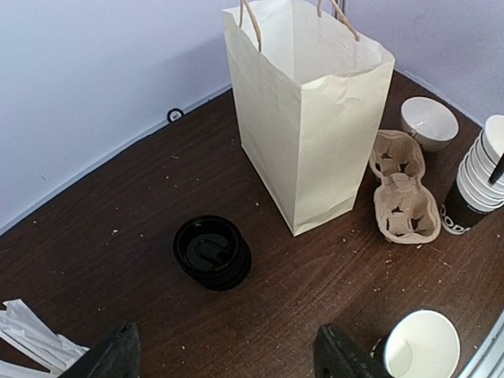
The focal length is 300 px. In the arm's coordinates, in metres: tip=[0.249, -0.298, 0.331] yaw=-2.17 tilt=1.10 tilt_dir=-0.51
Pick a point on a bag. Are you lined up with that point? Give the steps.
Bag: pixel (306, 111)
Spot straight below the gripper: (266, 374)
Error right in the image ≈ 0.059 m
Error up in the image ≈ 0.194 m
Image right, in the arm's axes = (cos(yaw), sin(yaw)) = (cos(-2.17), sin(-2.17)) = (-0.564, -0.826)
Image up, in the arm's axes = (-sin(yaw), cos(yaw)) = (0.826, -0.564)
Move = error right · image right + error up · image up = 0.059 · (-0.564, -0.826) + 0.194 · (0.826, -0.564) = (0.127, -0.158) m
Goal = tip + move = (0.249, -0.298) + (0.127, -0.158) = (0.376, -0.456) m
Length of the move = √(0.127² + (-0.158)²) = 0.203 m
Lined up (within 0.02 m)? 0.203 ≥ 0.02, so no
